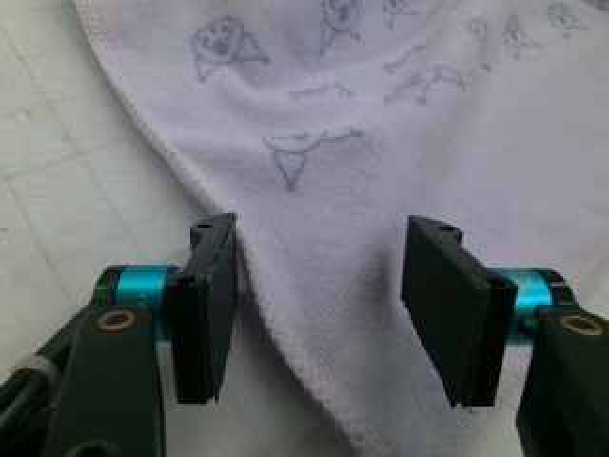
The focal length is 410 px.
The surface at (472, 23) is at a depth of 19.4 cm.
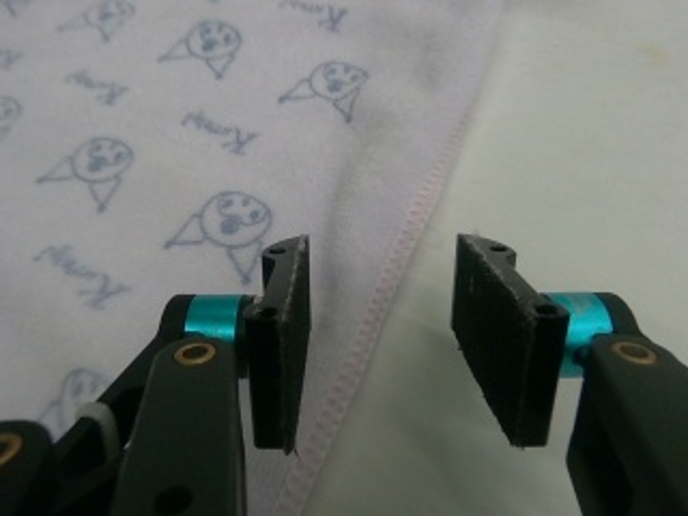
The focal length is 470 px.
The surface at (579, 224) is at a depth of 12.4 cm.
